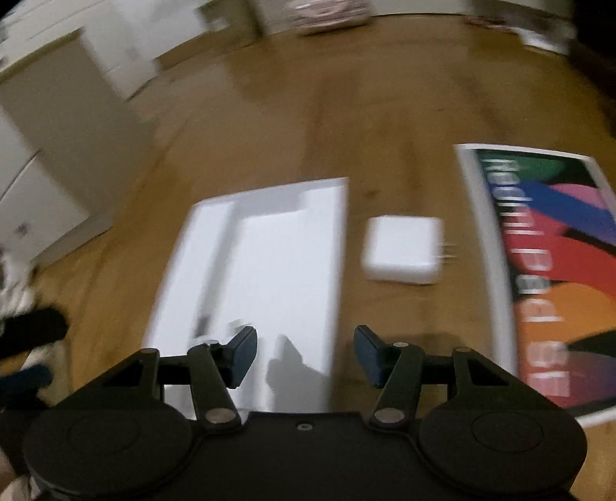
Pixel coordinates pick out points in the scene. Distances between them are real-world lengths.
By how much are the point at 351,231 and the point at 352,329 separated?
0.09m

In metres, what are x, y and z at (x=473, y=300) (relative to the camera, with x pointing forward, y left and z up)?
(0.191, -0.130, -0.023)

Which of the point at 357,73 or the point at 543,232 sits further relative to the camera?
the point at 357,73

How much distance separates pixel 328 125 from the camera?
0.37m

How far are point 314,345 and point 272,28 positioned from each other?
1.24 m

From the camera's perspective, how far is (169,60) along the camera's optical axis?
3.995ft

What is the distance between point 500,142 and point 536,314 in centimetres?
24.4

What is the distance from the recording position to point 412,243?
0.20m

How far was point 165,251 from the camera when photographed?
12.96 inches

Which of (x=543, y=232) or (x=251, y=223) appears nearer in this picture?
(x=543, y=232)

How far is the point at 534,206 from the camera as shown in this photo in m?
0.17

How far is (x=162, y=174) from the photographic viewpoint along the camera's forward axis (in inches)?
17.62

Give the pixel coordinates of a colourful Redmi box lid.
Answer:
[551,270]

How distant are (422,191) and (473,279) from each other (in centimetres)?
10.5

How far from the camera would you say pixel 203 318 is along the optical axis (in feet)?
0.77

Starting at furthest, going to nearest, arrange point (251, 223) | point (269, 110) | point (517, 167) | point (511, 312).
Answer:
point (269, 110)
point (251, 223)
point (517, 167)
point (511, 312)

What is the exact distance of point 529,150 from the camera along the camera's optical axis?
0.644ft

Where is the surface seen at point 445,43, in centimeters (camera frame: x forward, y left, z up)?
(46.7, -34.4, 54.6)
